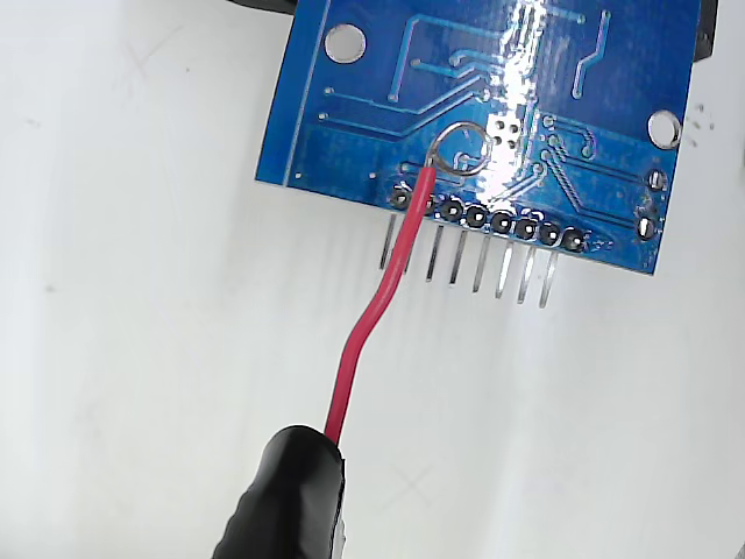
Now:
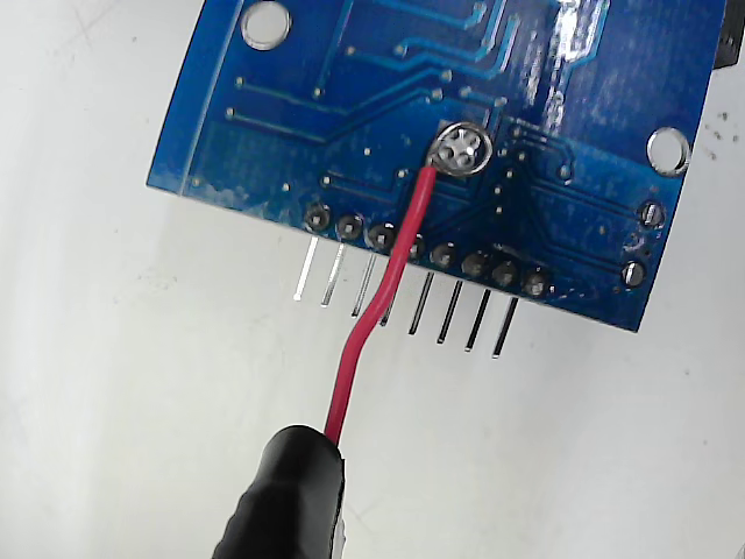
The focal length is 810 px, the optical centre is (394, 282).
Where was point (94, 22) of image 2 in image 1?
[147, 57]
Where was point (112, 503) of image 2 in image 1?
[184, 495]
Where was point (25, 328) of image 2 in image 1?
[95, 339]
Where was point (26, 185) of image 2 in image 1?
[91, 207]
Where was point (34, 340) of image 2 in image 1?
[104, 349]
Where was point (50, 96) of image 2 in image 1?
[110, 125]
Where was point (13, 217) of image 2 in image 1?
[79, 237]
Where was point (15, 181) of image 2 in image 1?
[80, 203]
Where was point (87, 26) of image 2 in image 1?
[141, 61]
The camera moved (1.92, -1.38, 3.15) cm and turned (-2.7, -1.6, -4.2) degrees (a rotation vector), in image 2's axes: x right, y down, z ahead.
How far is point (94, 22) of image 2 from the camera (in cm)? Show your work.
Match in image 1: (147, 57)
Lens distortion: too large to triangulate
Estimated depth ≈ 20.4 cm
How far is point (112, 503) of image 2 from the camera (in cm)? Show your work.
Match in image 1: (184, 495)
Lens distortion: too large to triangulate
Estimated depth ≈ 22.3 cm
